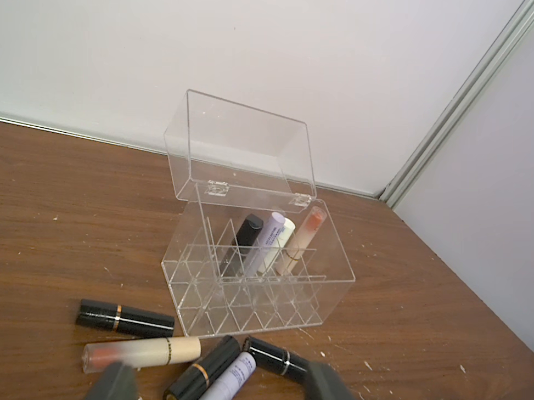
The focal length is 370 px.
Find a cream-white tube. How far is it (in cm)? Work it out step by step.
Pixel: (154, 352)
Endpoints: (82, 359), (200, 346)
Size in the image = sqrt((200 - 82)**2 + (359 - 346)**2) = 119 px
True size ~ 9.5 cm
Depth = focal length * true size / size in the image = 370 * 9.5 / 119 = 29.5 cm
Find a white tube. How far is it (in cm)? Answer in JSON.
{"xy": [223, 388], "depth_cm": 29.1}
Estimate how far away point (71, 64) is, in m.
0.51
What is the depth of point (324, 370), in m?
0.09
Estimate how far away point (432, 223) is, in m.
0.79
